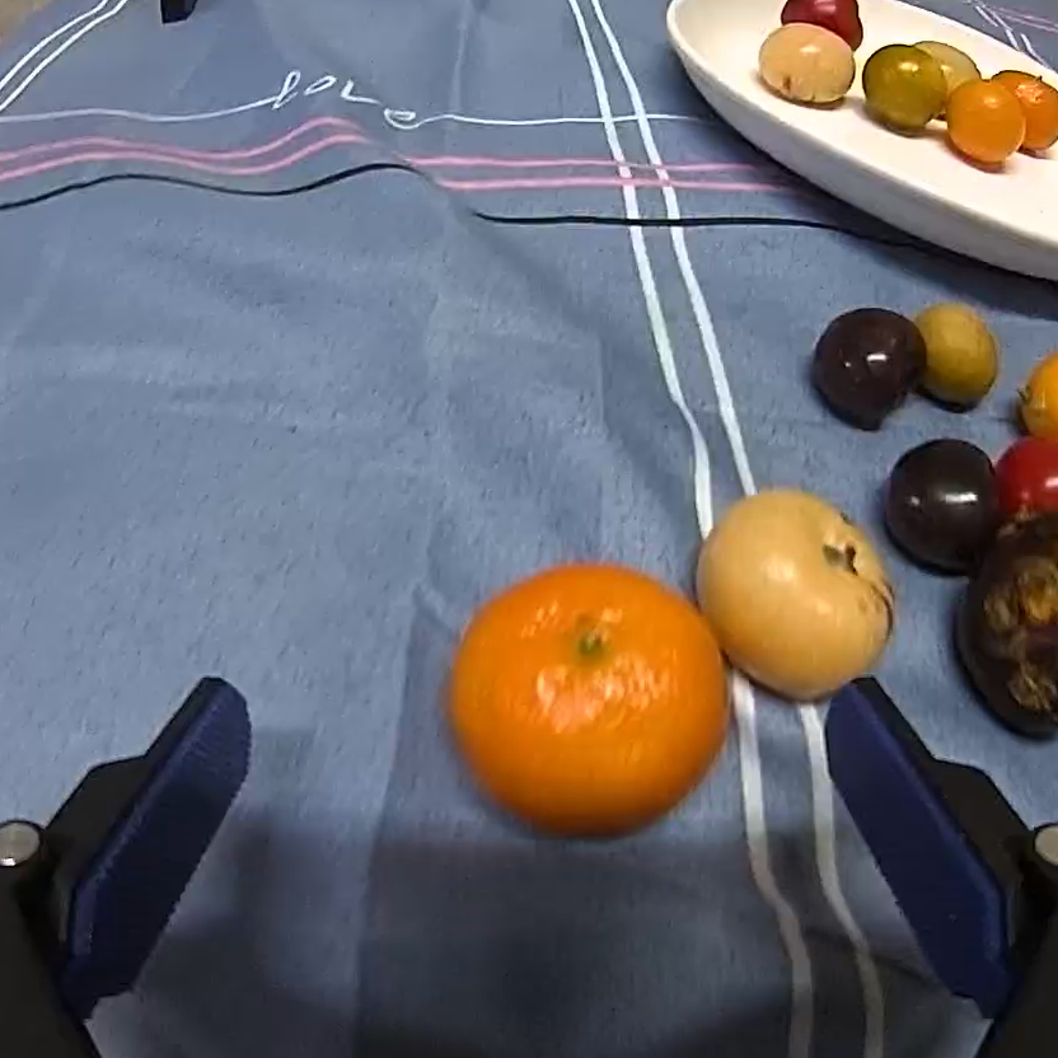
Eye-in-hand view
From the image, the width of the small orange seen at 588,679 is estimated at 44 mm.
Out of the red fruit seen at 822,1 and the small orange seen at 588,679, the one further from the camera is the red fruit.
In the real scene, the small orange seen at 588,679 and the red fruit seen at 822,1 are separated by 353 mm, point to point.
